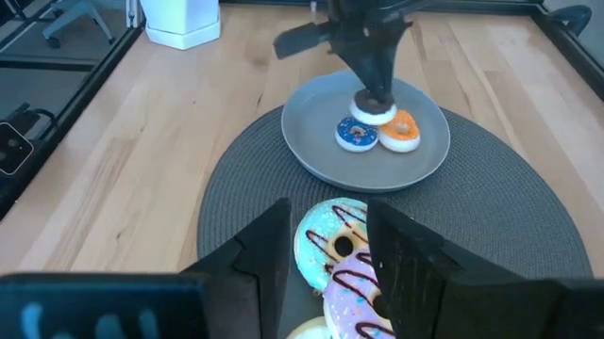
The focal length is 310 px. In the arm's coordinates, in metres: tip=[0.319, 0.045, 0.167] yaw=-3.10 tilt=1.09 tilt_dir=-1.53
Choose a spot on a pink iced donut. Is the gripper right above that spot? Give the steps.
Pink iced donut: pixel (353, 302)
Where the gripper would land: (317, 323)
Offset right in the picture ≈ 0.022 m
Offset up in the picture ≈ 0.006 m
Picture right, in the arm's axes = (cos(yaw), sin(yaw)) = (cos(-3.10), sin(-3.10)) = (-0.999, -0.042)
Picture up, in the arm's axes = (-sin(yaw), cos(yaw)) = (0.042, -0.999)
Move = offset right * picture right + offset up * picture up = 0.022 * (-0.999, -0.042) + 0.006 * (0.042, -0.999) = (-0.022, -0.007) m
Target = tip + move = (0.319, 0.045) + (-0.022, -0.007) = (0.297, 0.038) m
Distance to move = sqrt((-0.022)^2 + (-0.007)^2) = 0.023 m
Lined up (within 0.02 m)? 0.023 >= 0.02, so no
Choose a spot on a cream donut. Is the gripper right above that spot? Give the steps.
Cream donut: pixel (332, 227)
Where the gripper would land: (317, 323)
Offset right in the picture ≈ 0.015 m
Offset up in the picture ≈ 0.071 m
Picture right, in the arm's axes = (cos(yaw), sin(yaw)) = (cos(-3.10), sin(-3.10)) = (-0.999, -0.042)
Picture up, in the arm's axes = (-sin(yaw), cos(yaw)) = (0.042, -0.999)
Move = offset right * picture right + offset up * picture up = 0.015 * (-0.999, -0.042) + 0.071 * (0.042, -0.999) = (-0.012, -0.072) m
Target = tip + move = (0.319, 0.045) + (-0.012, -0.072) = (0.307, -0.027) m
Distance to move = sqrt((-0.012)^2 + (-0.072)^2) = 0.073 m
Lined up (within 0.02 m)? 0.073 >= 0.02, so no
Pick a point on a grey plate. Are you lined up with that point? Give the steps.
Grey plate: pixel (378, 170)
Where the gripper would land: (317, 323)
Offset right in the picture ≈ 0.074 m
Offset up in the picture ≈ 0.163 m
Picture right, in the arm's axes = (cos(yaw), sin(yaw)) = (cos(-3.10), sin(-3.10)) = (-0.999, -0.042)
Picture up, in the arm's axes = (-sin(yaw), cos(yaw)) = (0.042, -0.999)
Move = offset right * picture right + offset up * picture up = 0.074 * (-0.999, -0.042) + 0.163 * (0.042, -0.999) = (-0.067, -0.166) m
Target = tip + move = (0.319, 0.045) + (-0.067, -0.166) = (0.252, -0.121) m
Distance to move = sqrt((-0.067)^2 + (-0.166)^2) = 0.179 m
Lined up (within 0.02 m)? 0.179 >= 0.02, so no
